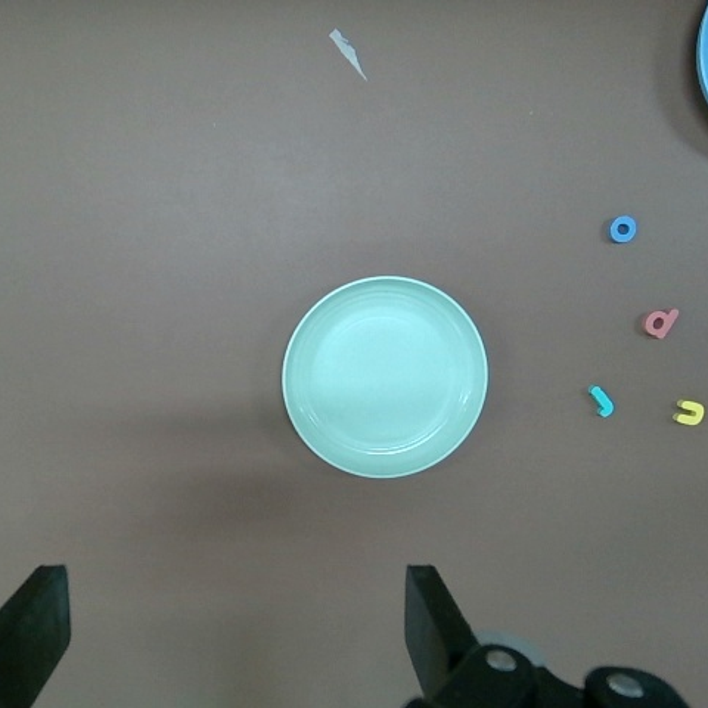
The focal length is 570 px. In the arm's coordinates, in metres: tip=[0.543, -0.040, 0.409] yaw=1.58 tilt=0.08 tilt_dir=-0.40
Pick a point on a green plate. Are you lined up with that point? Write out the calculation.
Green plate: at (385, 354)
Going straight down, the gripper lands at: (278, 354)
Error right in the picture ≈ 0.107 m
Error up in the picture ≈ -0.001 m
Picture right, in the arm's axes = (cos(yaw), sin(yaw)) = (cos(1.58), sin(1.58)) = (-0.009, 1.000)
Picture up, in the arm's axes = (-sin(yaw), cos(yaw)) = (-1.000, -0.009)
Move = error right × picture right + error up × picture up = 0.107 × (-0.009, 1.000) + (-0.001) × (-1.000, -0.009) = (0.000, 0.107) m
New position = tip + move = (0.543, -0.040) + (0.000, 0.107) = (0.543, 0.067) m
Distance to move = √(0.000² + 0.107²) = 0.107 m
Lined up (within 0.02 m)? 0.107 ≥ 0.02, so no
